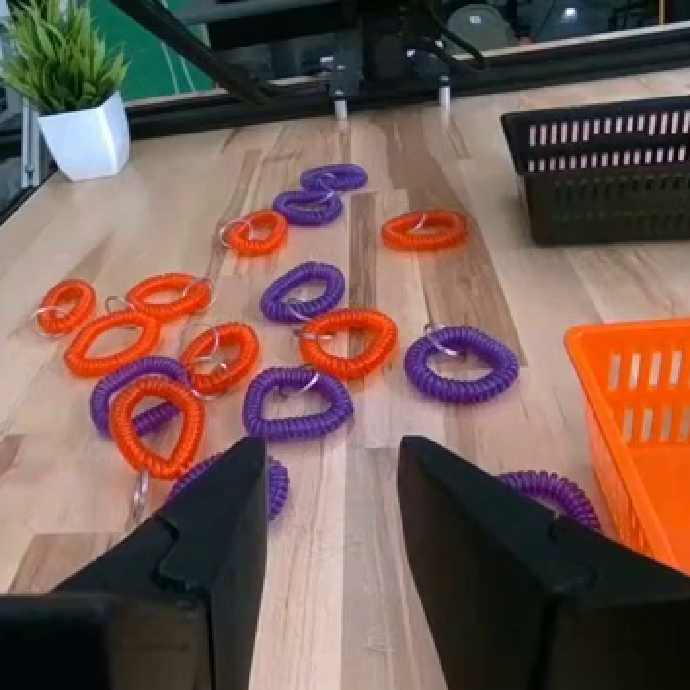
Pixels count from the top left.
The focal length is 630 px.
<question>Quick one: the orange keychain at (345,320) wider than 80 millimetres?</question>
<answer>Nope</answer>
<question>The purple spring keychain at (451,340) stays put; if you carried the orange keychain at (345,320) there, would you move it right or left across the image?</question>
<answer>right</answer>
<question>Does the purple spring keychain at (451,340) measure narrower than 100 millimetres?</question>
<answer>Yep</answer>
